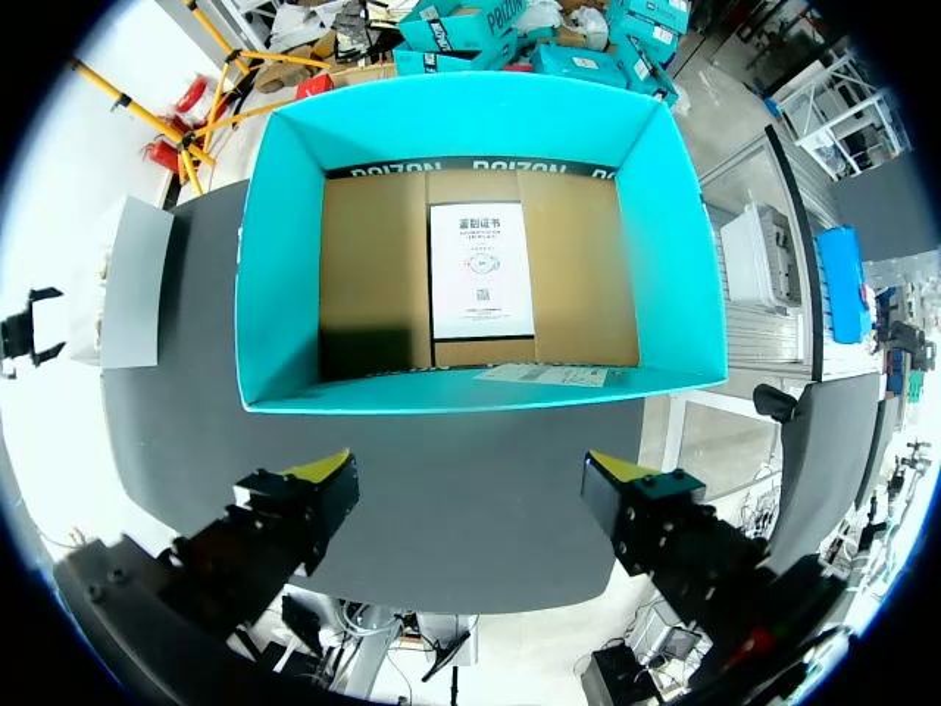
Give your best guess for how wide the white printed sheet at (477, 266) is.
11.3 cm
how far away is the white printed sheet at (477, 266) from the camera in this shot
34.6 cm
